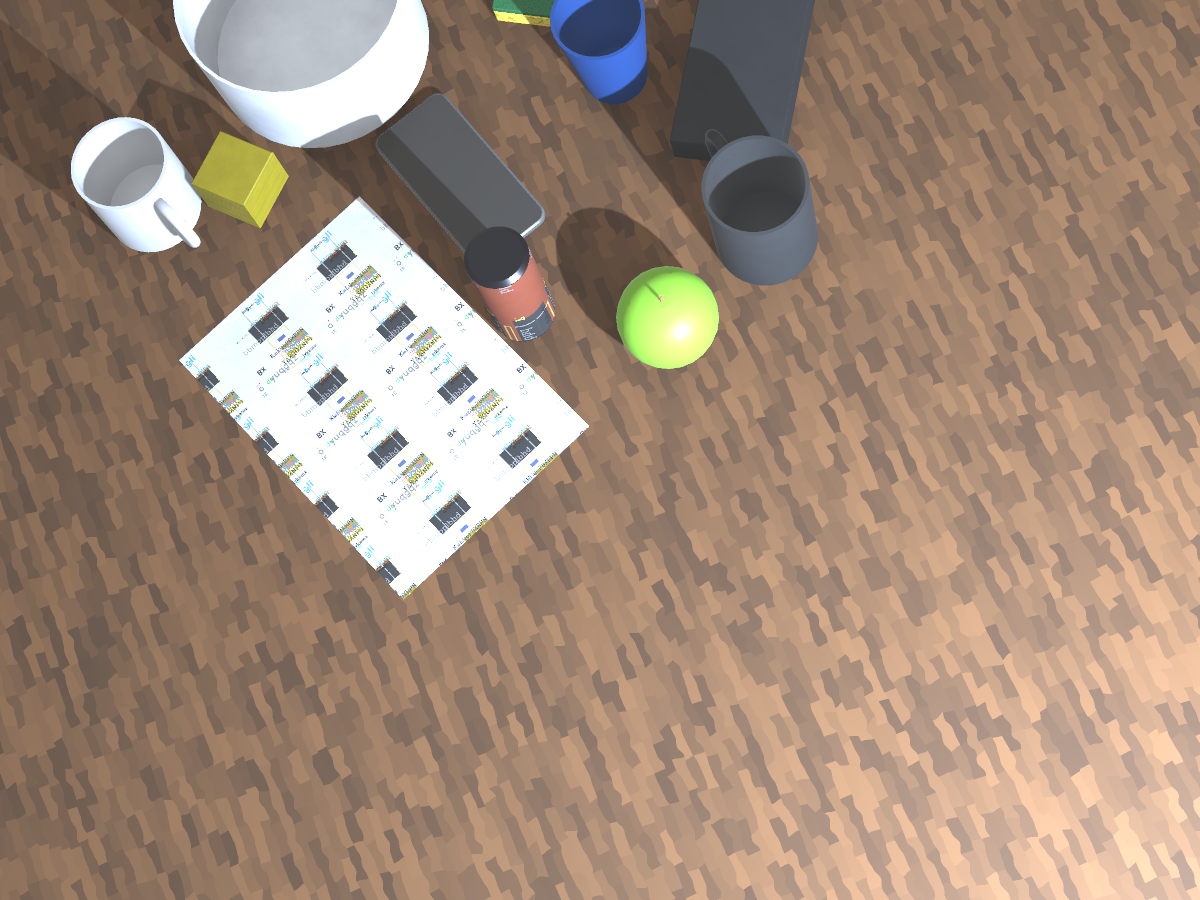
depth to the mug located at (128,176) (m): 2.22
camera depth of the block located at (240,179) (m): 2.15
the phone located at (457,173) distance from lens (m): 2.17
distance camera to the spot at pixel (388,505) (m): 2.10
the spot at pixel (966,541) depth from viewpoint (m): 2.02
the spot at pixel (297,434) depth (m): 2.13
range to the spot at pixel (487,884) (m): 1.99
